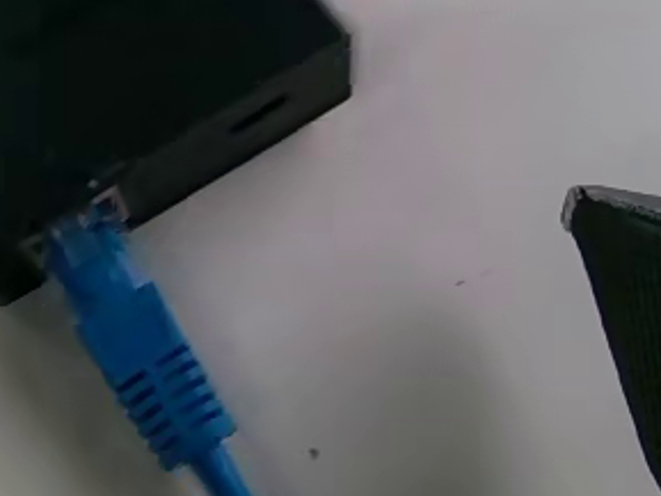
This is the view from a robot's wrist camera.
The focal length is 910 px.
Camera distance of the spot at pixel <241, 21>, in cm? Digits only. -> 11.6
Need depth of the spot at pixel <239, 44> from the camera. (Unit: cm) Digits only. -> 11.5
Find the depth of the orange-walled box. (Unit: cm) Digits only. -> No orange-walled box in this image.
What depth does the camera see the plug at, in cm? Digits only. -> 10.7
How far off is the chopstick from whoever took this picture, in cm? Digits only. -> Not in frame.
